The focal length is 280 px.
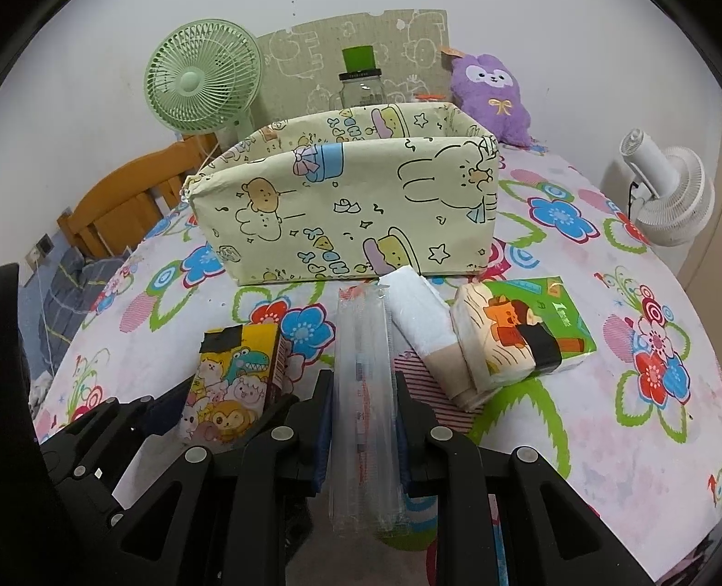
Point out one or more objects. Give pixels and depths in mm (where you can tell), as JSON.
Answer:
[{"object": "green lid", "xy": [359, 58]}, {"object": "purple plush toy", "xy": [493, 102], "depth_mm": 363}, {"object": "green fan", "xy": [204, 81]}, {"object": "white fan", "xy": [670, 191]}, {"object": "green tissue pack", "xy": [541, 333], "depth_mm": 115}, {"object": "clear plastic packet", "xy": [364, 398]}]

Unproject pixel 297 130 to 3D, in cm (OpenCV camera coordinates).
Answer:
(-6.5, -16.9, 25.3)

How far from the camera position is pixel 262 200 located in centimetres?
15.5

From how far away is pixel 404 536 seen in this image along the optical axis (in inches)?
3.39

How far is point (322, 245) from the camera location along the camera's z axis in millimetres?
178

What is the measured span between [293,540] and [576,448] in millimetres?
134

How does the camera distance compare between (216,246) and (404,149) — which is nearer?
(404,149)

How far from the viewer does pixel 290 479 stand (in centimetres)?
6.0

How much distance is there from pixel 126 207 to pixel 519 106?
1.074 meters

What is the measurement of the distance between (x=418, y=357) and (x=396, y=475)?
0.082 m

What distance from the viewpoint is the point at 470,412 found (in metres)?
0.123

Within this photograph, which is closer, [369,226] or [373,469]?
[373,469]

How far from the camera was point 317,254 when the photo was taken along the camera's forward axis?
0.183m

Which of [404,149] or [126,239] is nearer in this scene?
[404,149]

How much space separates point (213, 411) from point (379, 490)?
0.091m

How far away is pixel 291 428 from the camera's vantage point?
2.99 inches

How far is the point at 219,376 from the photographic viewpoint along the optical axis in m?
0.131

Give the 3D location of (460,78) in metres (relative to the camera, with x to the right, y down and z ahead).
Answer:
(0.180, -0.397, 0.384)
